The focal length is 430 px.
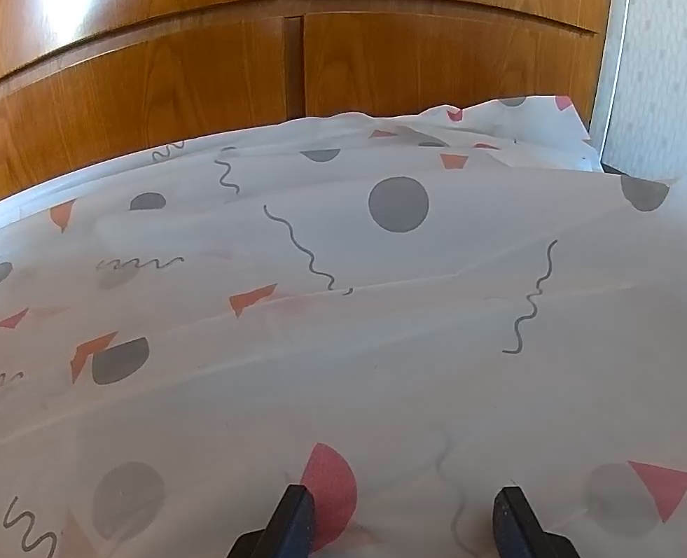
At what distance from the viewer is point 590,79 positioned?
1.524 feet

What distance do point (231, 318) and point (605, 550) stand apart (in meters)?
0.174

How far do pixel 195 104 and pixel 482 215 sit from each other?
323mm

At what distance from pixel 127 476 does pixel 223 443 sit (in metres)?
0.037

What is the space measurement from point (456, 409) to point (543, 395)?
0.035 metres

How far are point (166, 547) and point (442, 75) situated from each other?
0.477m

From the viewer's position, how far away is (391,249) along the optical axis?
0.222 meters

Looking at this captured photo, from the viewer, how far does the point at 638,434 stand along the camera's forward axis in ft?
0.402

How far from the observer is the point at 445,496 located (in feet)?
0.364

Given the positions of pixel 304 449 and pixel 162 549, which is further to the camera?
pixel 304 449

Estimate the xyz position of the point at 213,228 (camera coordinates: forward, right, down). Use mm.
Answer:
(260, -80, -34)

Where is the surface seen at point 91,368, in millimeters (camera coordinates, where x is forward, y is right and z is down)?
(171, -117, 33)

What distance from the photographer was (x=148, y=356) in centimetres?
17.5

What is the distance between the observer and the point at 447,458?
12.3 cm

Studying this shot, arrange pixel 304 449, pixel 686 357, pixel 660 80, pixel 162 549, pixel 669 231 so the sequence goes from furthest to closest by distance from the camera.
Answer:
pixel 660 80 > pixel 669 231 > pixel 686 357 > pixel 304 449 > pixel 162 549

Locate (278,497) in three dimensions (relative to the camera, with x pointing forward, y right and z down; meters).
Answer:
(0.115, -0.021, 0.063)

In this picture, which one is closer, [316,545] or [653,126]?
[316,545]

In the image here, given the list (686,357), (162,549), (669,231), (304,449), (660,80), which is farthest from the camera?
(660,80)

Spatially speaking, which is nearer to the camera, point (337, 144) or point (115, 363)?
point (115, 363)

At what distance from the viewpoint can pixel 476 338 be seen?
0.556 ft

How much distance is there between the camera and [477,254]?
0.212m

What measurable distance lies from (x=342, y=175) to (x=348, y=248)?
0.091 metres

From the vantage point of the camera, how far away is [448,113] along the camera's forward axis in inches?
15.73
